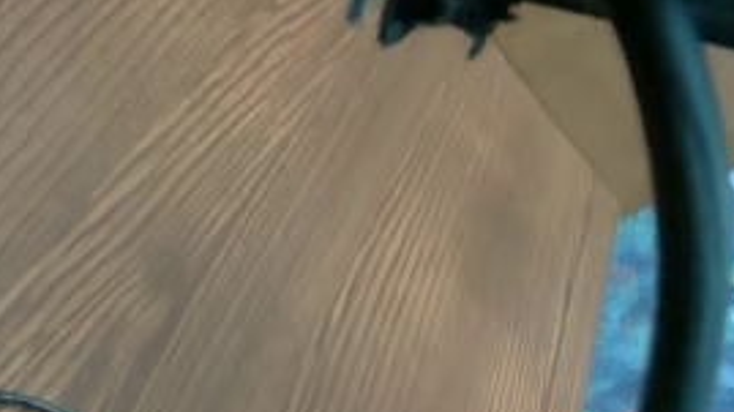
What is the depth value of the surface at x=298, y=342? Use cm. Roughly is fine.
56 cm
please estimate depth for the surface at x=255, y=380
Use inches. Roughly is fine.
20 in
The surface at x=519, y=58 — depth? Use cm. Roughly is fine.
96 cm
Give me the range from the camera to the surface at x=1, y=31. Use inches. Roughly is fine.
19 in
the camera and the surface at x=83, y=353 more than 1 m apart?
Nope
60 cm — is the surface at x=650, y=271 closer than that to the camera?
Nope
